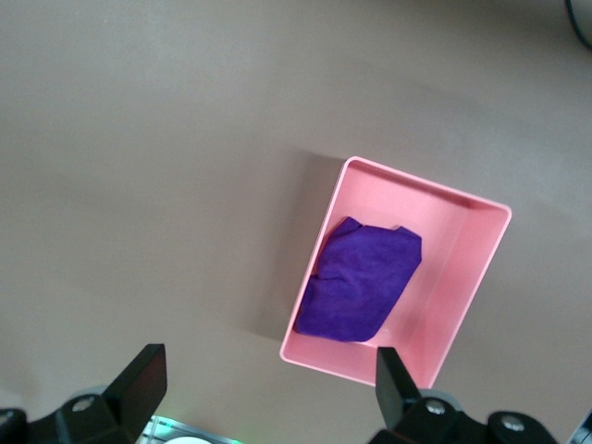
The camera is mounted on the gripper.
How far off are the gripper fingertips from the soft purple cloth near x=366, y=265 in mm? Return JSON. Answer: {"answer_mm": 448}
